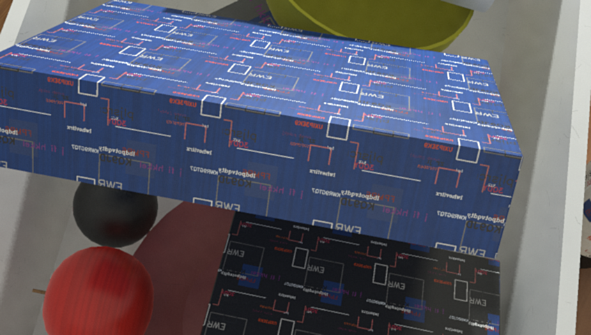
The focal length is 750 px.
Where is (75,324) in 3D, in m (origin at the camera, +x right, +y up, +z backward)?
(-0.147, -0.105, -0.502)

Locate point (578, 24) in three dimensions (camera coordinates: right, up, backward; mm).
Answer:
(198, 101, -528)

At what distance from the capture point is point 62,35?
450 millimetres

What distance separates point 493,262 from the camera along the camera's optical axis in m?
0.549

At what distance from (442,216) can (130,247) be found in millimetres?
381

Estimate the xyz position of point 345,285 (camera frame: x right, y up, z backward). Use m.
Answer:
(0.035, -0.082, -0.524)

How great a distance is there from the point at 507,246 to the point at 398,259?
0.112 metres

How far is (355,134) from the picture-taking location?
37.0 centimetres

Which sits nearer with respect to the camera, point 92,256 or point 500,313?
point 92,256

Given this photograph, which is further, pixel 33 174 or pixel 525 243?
pixel 33 174

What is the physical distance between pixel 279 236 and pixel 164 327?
0.125m

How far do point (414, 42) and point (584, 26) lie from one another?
158 millimetres

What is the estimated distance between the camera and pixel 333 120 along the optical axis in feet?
1.225

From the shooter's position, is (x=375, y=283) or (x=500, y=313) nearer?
(x=375, y=283)

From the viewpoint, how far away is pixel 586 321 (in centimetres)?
67.6

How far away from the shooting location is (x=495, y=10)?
781mm

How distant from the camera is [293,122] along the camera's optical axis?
37.2cm

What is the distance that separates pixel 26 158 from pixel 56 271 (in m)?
0.148

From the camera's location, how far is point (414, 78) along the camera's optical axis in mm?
465

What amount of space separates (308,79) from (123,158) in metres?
0.114

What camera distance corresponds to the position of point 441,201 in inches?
14.81
